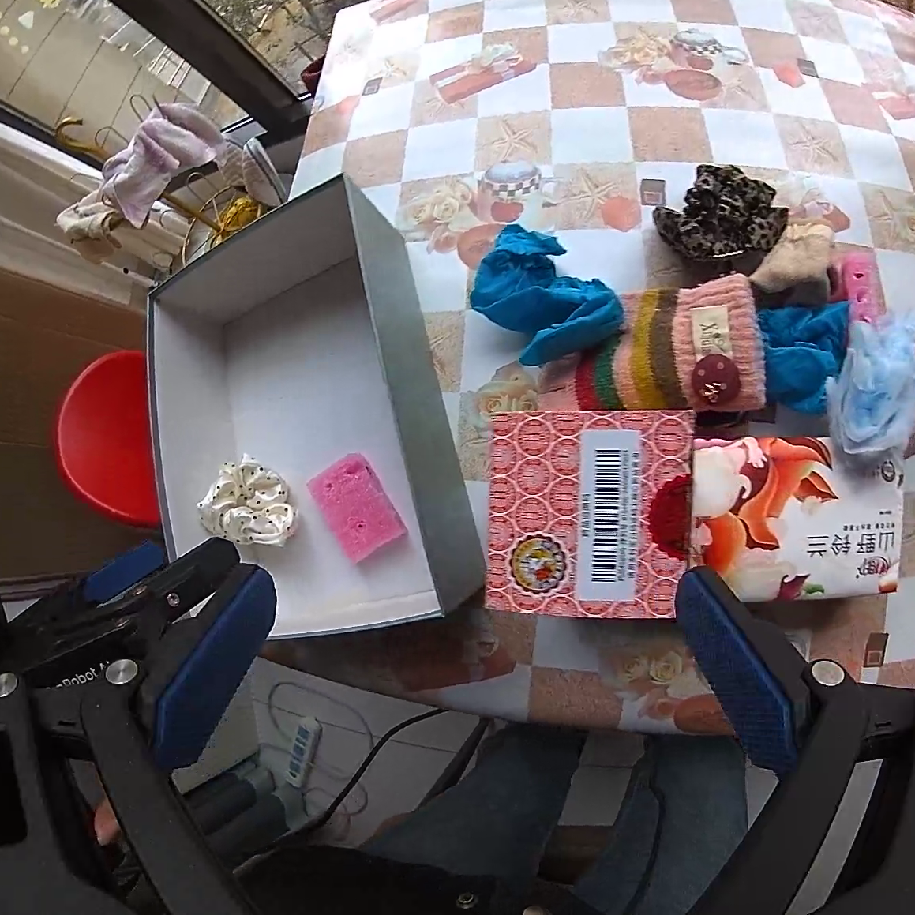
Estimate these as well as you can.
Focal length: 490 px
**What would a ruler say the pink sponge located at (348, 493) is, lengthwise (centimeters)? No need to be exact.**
It measures roughly 7cm.

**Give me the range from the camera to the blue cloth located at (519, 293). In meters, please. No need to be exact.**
0.30m.

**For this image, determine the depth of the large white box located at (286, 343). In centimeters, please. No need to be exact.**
40cm from the camera.

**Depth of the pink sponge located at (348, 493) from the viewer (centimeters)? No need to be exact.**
I'd estimate 34cm.

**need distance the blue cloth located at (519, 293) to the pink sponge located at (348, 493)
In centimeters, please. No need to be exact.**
They're about 18cm apart.

